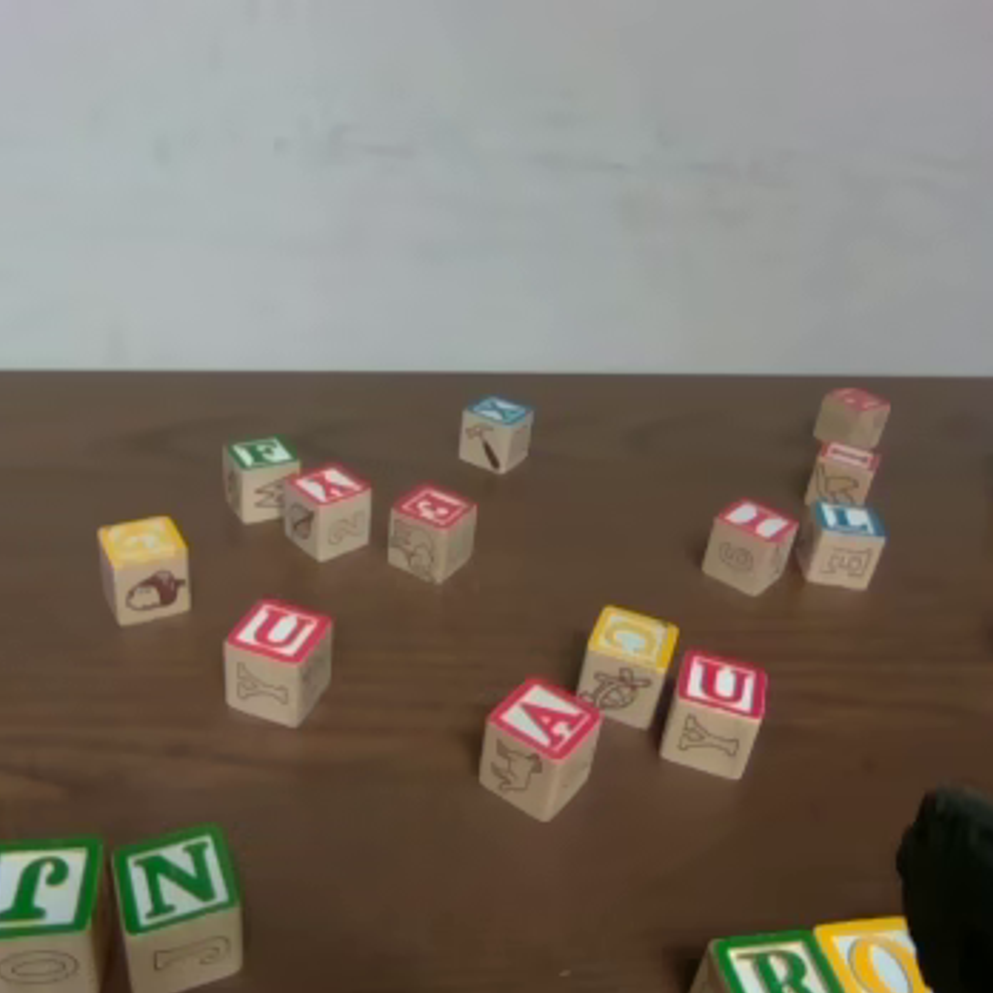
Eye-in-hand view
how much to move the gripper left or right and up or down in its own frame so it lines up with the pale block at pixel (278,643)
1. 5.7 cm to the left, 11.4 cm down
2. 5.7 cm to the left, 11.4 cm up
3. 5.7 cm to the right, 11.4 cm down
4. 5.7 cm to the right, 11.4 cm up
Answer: 1
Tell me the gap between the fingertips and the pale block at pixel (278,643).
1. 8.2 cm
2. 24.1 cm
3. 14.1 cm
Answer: 2
